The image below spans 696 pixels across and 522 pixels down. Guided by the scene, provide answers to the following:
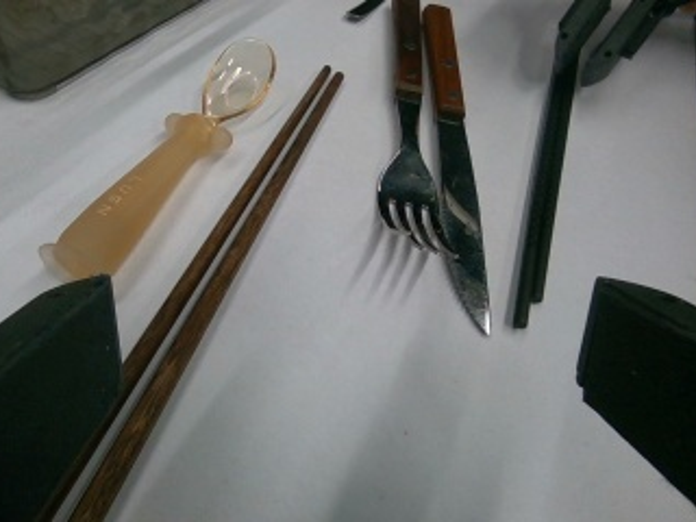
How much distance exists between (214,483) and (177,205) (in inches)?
3.66

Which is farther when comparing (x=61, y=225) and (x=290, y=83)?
(x=290, y=83)

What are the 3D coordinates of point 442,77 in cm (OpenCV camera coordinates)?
(4.4, -8.7, 22.8)

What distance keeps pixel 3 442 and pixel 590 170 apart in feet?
0.78

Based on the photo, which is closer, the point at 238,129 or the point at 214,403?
the point at 214,403

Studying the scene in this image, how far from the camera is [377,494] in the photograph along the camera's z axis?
0.396 feet

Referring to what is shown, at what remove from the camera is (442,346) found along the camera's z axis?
0.15 metres

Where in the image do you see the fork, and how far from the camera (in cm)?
(409, 185), 18.7 cm

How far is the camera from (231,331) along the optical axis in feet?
0.45

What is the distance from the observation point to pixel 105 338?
0.08 m

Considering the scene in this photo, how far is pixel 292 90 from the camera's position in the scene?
215mm

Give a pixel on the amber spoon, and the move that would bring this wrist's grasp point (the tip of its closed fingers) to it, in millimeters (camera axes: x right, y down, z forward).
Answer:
[155, 181], offset (-63, -34, 37)

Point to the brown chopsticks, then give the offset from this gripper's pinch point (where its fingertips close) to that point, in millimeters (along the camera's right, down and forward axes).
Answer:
(229, 264), offset (-38, -6, 35)

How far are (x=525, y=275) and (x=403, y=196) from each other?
0.05 metres

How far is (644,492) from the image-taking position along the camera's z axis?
137mm

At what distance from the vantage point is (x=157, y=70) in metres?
0.20

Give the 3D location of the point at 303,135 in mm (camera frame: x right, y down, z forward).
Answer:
(-19, -52, 195)

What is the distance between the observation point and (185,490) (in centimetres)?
11.1

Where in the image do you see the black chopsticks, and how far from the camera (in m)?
(542, 185), 0.207 m
